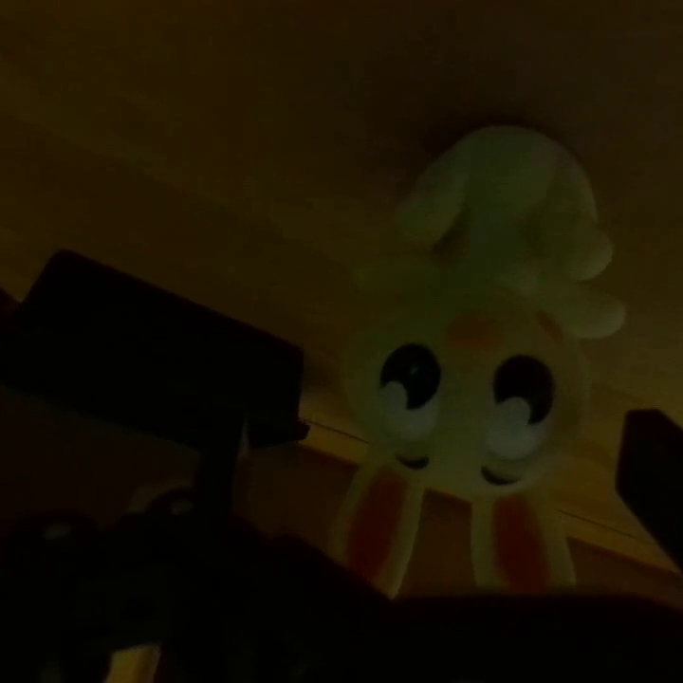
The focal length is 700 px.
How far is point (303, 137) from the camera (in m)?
0.220
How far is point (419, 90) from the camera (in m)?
0.188
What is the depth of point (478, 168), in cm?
18.5
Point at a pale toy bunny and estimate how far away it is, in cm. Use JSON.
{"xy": [466, 368], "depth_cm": 15.2}
